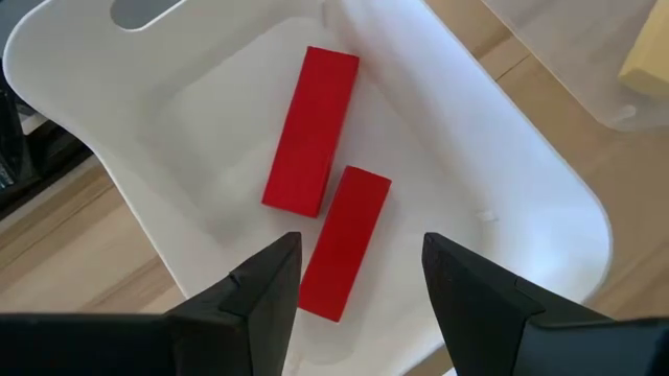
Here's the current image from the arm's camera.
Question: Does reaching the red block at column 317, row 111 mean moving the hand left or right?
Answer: Left

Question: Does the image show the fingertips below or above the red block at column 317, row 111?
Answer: Below

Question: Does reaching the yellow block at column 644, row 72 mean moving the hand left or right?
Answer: Right

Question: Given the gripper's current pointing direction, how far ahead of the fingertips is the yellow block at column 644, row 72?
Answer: 9.1 cm

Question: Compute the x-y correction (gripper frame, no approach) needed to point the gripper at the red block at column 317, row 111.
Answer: Left 2.1 cm and up 3.3 cm

